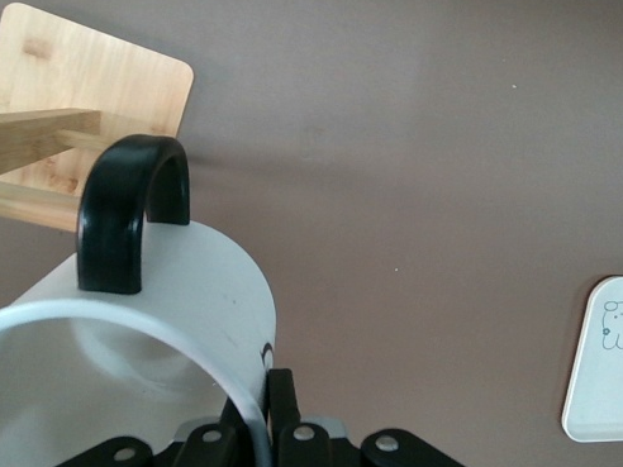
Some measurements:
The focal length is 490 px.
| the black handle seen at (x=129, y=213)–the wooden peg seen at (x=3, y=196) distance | 2.1 inches |
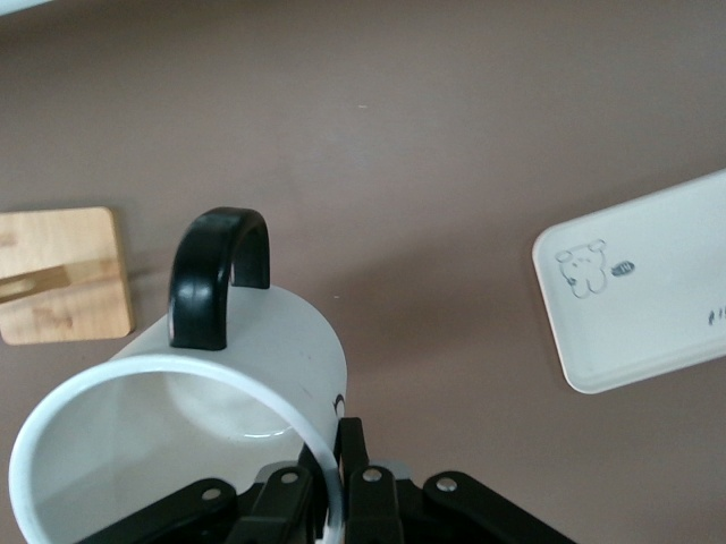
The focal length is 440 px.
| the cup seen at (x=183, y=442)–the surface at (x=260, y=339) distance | 3.1 inches |
